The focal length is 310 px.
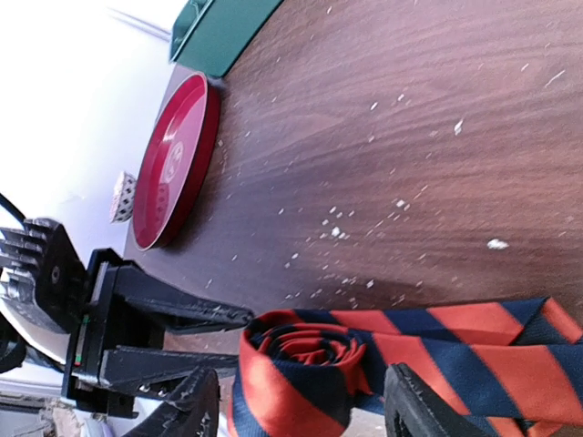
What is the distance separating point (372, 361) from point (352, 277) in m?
0.055

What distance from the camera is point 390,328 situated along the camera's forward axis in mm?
151

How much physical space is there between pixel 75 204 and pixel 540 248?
818mm

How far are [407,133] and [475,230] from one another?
0.074 metres

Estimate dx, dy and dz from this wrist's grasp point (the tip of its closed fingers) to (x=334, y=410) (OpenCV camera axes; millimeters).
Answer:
(15, 30, 25)

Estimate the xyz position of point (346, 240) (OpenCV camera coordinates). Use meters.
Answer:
(0.032, 0.016, 0.196)

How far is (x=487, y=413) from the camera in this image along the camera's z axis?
0.093m

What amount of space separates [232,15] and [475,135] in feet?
1.127

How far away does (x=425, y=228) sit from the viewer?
157mm

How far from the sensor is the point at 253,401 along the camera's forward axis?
0.109 meters

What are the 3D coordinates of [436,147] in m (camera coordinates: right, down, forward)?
(0.080, -0.039, 0.160)

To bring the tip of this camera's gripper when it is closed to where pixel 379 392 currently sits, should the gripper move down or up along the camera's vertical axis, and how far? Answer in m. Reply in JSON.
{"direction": "down", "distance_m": 0.037}

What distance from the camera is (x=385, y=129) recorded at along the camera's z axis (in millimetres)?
190

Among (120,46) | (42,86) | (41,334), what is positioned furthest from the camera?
(120,46)

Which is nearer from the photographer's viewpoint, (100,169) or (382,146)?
(382,146)

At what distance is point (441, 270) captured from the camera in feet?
0.475

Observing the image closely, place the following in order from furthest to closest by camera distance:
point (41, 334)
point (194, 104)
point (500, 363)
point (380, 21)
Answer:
point (194, 104) > point (380, 21) > point (41, 334) > point (500, 363)

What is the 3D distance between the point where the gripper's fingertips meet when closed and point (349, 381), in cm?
4.9

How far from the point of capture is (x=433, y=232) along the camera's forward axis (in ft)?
0.502

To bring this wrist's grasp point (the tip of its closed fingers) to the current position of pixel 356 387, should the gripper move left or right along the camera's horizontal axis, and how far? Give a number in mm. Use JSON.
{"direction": "right", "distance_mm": 30}

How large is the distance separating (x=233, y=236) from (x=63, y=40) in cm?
78.0

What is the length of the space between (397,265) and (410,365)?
2.23 inches

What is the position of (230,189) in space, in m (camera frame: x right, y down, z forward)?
(-0.068, -0.028, 0.321)

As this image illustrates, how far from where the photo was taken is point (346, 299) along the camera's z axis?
7.28 inches

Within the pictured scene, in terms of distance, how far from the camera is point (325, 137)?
23.1cm

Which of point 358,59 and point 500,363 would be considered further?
point 358,59

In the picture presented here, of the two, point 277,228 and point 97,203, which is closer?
point 277,228
